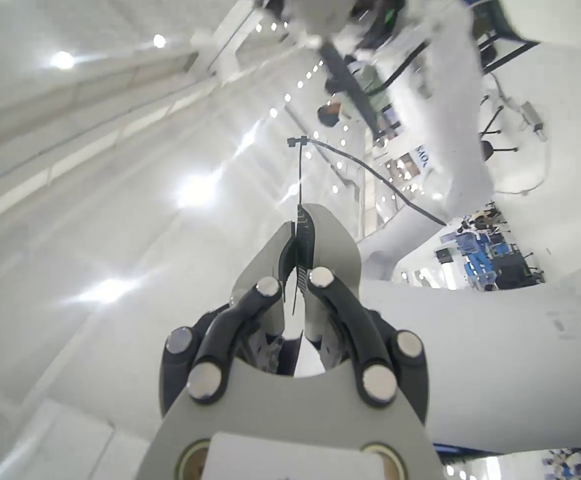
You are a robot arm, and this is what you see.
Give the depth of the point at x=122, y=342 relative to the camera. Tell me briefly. Maybe 400 cm.
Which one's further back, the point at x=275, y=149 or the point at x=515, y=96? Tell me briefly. The farther one is the point at x=275, y=149.
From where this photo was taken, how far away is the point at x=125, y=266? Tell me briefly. 407 cm, roughly.
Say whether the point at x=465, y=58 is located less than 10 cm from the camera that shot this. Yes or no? No.
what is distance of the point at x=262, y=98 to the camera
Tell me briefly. Its depth is about 577 cm.
